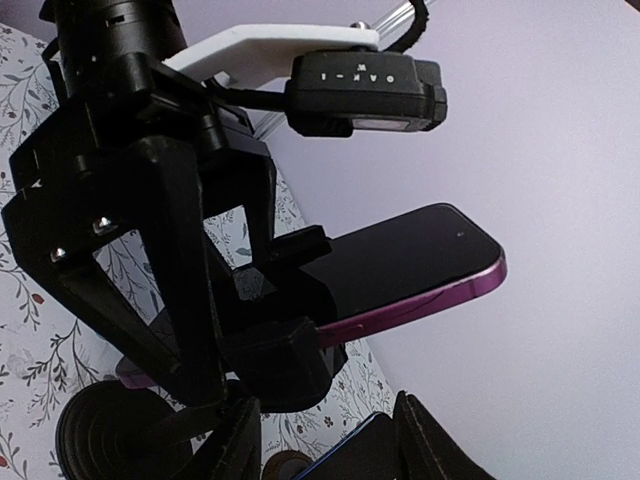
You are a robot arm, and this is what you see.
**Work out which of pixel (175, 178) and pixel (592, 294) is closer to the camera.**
Pixel (175, 178)

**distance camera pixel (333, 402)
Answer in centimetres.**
44 centimetres

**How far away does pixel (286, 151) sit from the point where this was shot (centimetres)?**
82 centimetres

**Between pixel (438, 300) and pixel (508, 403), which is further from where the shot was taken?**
Pixel (508, 403)

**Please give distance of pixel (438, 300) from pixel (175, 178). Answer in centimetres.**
7 centimetres

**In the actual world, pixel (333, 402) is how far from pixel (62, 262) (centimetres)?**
43 centimetres

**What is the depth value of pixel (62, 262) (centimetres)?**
8 centimetres

